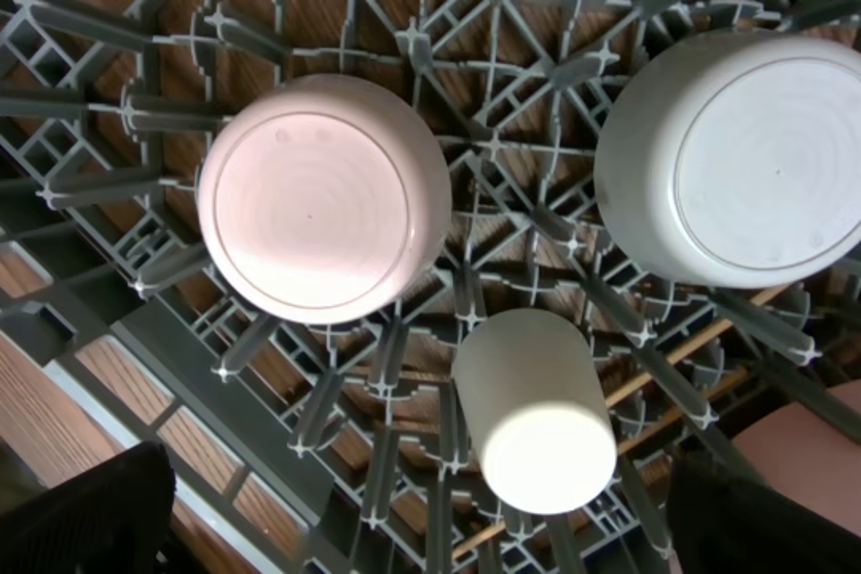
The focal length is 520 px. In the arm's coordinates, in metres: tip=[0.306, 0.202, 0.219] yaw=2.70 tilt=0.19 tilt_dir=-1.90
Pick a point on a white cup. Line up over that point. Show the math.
White cup: at (525, 377)
Spot straight below the gripper: (427, 279)
Error right in the image ≈ 0.043 m
Error up in the image ≈ -0.039 m
Image right, in the arm's axes = (cos(yaw), sin(yaw)) = (cos(2.70), sin(2.70)) = (-0.904, 0.427)
Image up, in the arm's axes = (-sin(yaw), cos(yaw)) = (-0.427, -0.904)
Move = error right · image right + error up · image up = 0.043 · (-0.904, 0.427) + (-0.039) · (-0.427, -0.904) = (-0.022, 0.054) m
New position = tip + move = (0.306, 0.202) + (-0.022, 0.054) = (0.284, 0.256) m
Distance to move = √((-0.022)² + 0.054²) = 0.058 m
Lined up to begin with (within 0.02 m)? 0.058 ≥ 0.02, so no
